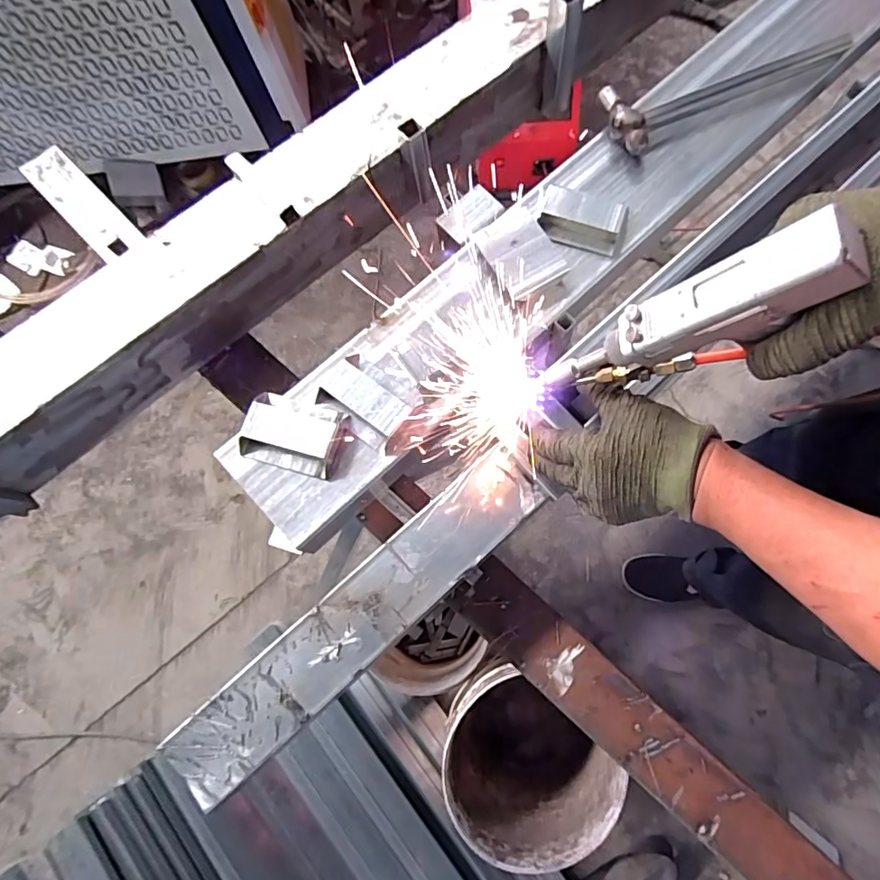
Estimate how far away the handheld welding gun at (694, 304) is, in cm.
33.7
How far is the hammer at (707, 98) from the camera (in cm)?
66.4
